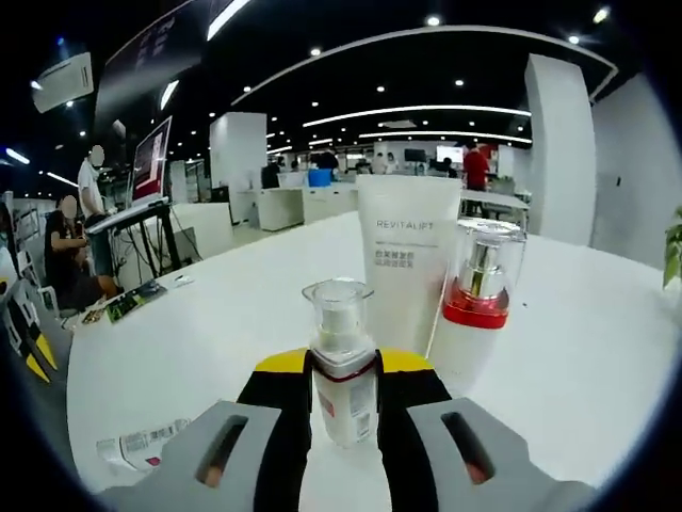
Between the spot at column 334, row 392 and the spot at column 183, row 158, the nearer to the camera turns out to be the spot at column 334, row 392.
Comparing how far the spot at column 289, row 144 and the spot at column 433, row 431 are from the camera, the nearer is the spot at column 433, row 431.
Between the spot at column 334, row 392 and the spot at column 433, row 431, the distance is 0.07 m.
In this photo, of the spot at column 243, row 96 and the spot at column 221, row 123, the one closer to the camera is the spot at column 243, row 96.
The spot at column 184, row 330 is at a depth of 0.26 m.
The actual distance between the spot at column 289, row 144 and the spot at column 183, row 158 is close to 2.96 m.
